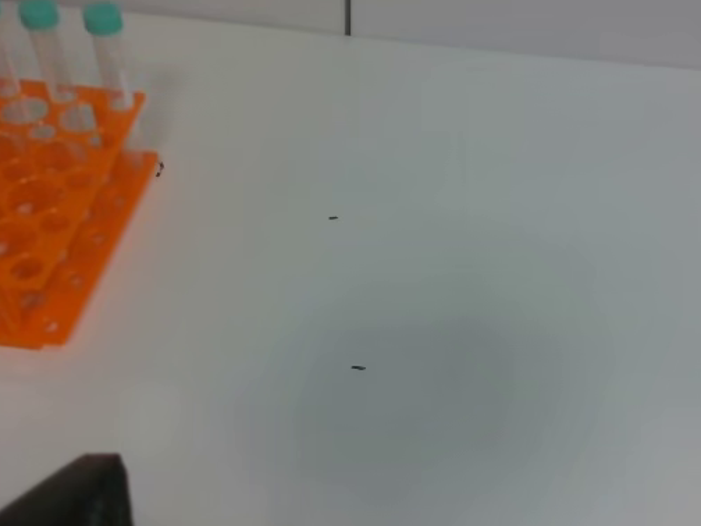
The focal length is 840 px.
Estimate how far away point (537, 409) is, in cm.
46.1
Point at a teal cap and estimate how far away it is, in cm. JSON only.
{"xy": [102, 16], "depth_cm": 47.6}
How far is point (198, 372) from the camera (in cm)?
46.3
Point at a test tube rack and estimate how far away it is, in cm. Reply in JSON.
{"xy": [61, 185], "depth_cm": 47.7}
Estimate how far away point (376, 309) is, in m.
0.50
